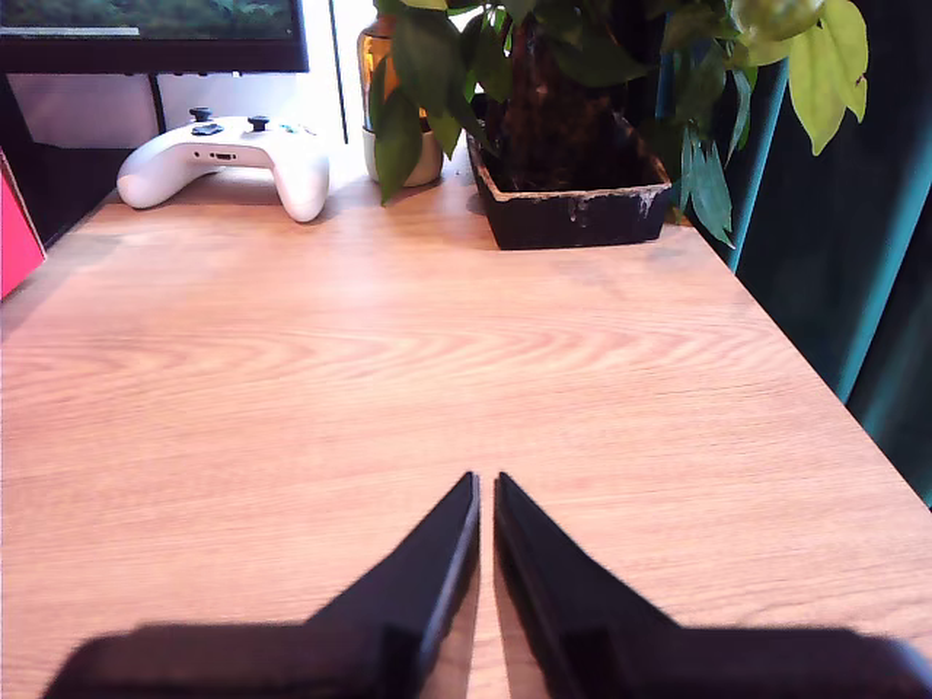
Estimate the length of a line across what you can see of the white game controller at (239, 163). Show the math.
Actual span ≈ 15.4 cm
Endpoints: (130, 154), (328, 171)
Span in the image = √((328 - 130)² + (171 - 154)²) = 199 px
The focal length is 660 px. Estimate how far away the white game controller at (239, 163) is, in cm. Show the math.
Depth = focal length · actual span / span in the image = 660 · 15.4 / 199 = 51.1 cm
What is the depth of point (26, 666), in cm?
22.1
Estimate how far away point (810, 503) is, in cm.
27.8
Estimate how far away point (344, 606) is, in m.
0.082
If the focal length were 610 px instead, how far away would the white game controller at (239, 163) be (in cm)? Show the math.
Depth = focal length · actual span / span in the image = 610 · 15.4 / 199 = 47.2 cm
